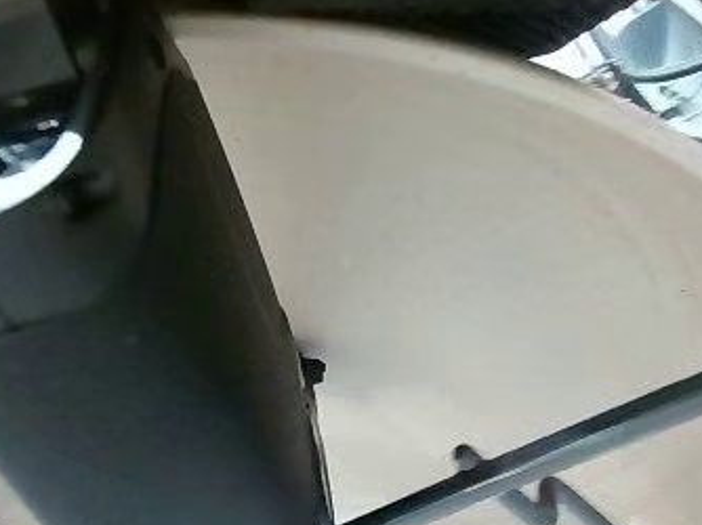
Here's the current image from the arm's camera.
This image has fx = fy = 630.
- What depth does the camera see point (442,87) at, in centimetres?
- 8.7 centimetres
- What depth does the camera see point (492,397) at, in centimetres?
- 17.3 centimetres
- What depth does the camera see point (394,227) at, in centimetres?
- 13.3 centimetres
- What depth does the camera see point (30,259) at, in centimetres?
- 5.0 centimetres
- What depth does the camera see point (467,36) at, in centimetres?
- 7.7 centimetres
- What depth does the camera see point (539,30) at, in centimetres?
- 7.6 centimetres
